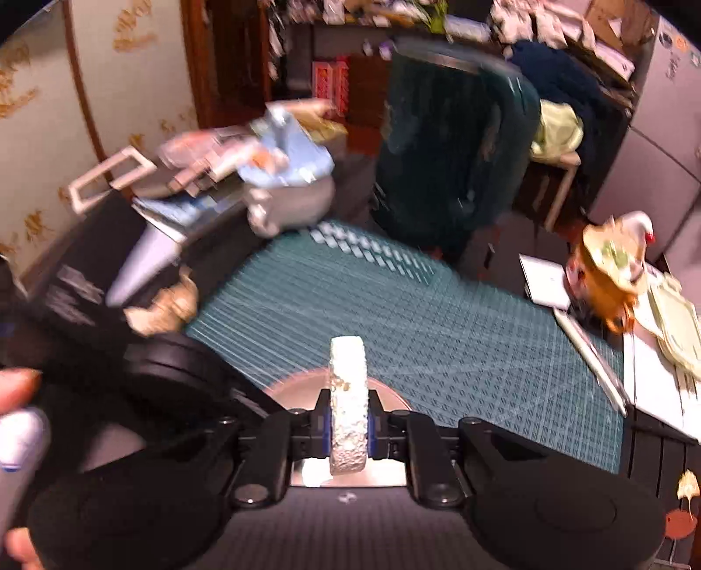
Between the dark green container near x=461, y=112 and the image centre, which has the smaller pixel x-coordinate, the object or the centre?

The centre.

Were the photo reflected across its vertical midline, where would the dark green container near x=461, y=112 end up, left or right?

Left.

